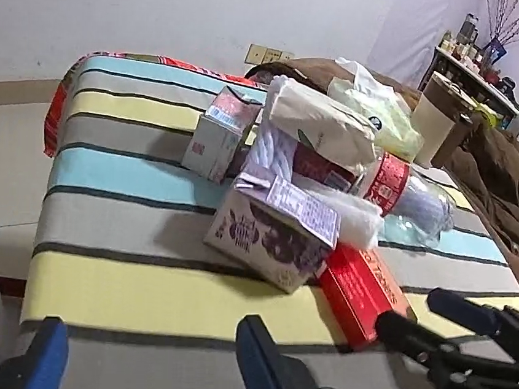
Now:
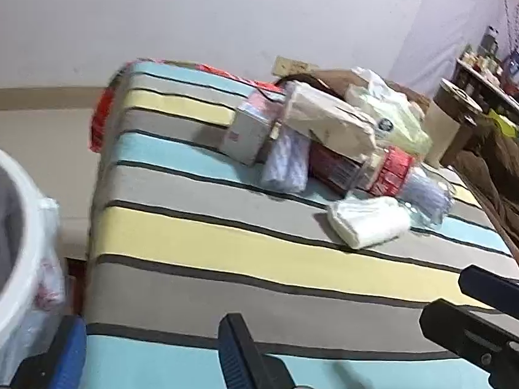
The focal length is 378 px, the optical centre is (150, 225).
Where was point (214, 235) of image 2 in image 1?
[169, 284]
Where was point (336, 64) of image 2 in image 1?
[312, 52]
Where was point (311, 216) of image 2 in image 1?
hidden
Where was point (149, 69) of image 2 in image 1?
[103, 64]
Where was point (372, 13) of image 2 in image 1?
out of view
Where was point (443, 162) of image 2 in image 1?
[434, 163]
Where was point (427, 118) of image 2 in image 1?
[416, 113]
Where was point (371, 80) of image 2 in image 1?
[357, 72]
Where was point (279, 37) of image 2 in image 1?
[252, 24]
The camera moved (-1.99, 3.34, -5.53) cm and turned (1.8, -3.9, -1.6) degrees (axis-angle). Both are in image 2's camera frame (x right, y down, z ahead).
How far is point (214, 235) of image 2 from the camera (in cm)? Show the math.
Match in image 1: (169, 284)
Lens distortion: small
Corrected for the turn = (169, 284) rotated by (-1.8, 3.9, 1.6) degrees = (193, 297)
Disparity in y = 297 − 235 = 62 px
Pixels from centre = 297 − 225 = 72 px
Depth = (focal length × move down − pixels from centre × move ahead) ÷ disparity = (378 × 3.34 − 72 × (-5.53)) ÷ 62 = (1262.52 − (-398.16)) ÷ 62 = 1660.68 ÷ 62 = 26.8 cm
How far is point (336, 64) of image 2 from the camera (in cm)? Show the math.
Match in image 1: (312, 52)
Lens distortion: too large to triangulate
Depth ≈ 153.0 cm
